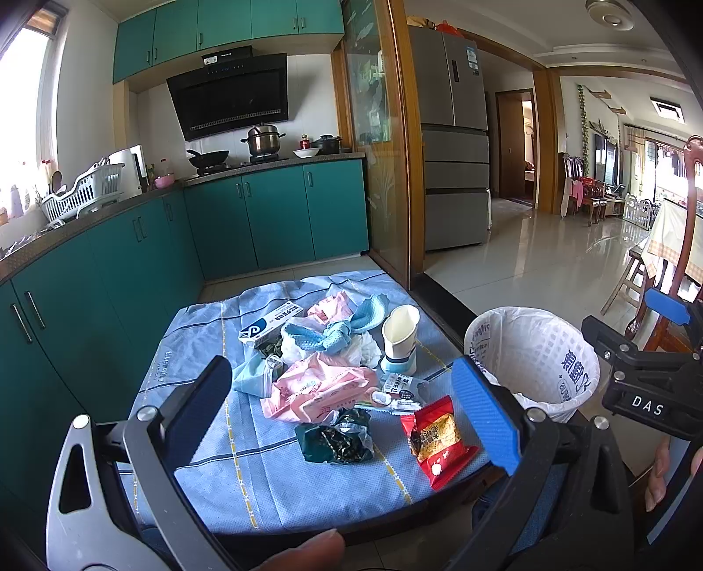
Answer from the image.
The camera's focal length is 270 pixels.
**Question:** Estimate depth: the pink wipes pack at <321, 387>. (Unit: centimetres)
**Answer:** 30.6 centimeters

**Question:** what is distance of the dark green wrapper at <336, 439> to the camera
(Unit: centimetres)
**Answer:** 24.2 centimeters

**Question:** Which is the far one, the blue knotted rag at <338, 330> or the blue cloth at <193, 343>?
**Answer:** the blue cloth

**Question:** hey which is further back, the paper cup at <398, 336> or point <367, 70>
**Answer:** point <367, 70>

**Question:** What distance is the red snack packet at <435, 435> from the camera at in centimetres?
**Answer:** 23.3 centimeters

